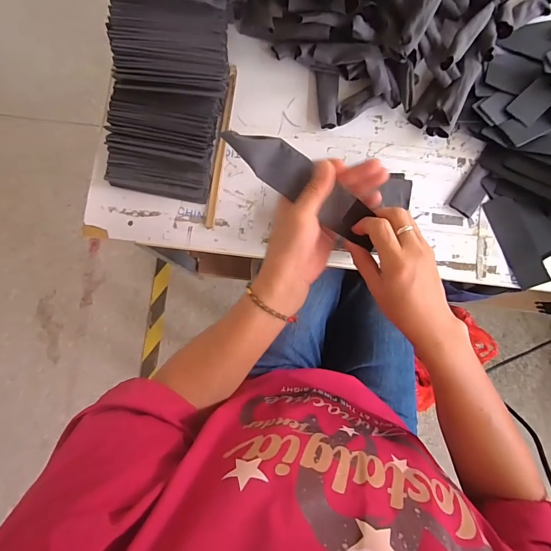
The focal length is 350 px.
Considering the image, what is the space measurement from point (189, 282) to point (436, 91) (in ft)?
3.277

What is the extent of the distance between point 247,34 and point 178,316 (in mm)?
960

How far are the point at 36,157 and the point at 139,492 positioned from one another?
150.4 centimetres

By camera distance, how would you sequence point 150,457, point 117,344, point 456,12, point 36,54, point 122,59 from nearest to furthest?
1. point 150,457
2. point 122,59
3. point 456,12
4. point 117,344
5. point 36,54

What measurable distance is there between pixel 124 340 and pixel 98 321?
122mm

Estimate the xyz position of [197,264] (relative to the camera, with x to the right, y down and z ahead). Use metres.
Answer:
(-0.261, -0.037, 1.160)

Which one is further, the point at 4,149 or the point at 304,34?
the point at 4,149

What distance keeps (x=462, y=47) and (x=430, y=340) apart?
0.447 metres

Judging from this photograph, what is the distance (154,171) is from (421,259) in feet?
1.356

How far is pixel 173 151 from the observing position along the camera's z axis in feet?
1.717

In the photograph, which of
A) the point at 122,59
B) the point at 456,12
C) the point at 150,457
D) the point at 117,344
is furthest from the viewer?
the point at 117,344

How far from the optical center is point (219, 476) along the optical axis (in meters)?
0.265

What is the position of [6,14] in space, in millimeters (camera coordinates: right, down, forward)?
(-1254, -1215, 1625)

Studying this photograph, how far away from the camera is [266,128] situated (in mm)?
573

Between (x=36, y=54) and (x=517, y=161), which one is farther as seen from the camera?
(x=36, y=54)

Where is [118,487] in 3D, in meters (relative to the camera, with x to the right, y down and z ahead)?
(-0.107, 0.145, 0.239)

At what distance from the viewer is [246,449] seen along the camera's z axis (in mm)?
296

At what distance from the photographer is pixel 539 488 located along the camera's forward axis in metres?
0.348

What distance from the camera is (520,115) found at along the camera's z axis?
0.557 m

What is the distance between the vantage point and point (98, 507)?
0.220m

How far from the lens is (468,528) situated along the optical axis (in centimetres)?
27.7

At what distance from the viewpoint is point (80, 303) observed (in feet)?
4.264

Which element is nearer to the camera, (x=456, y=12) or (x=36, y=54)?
(x=456, y=12)
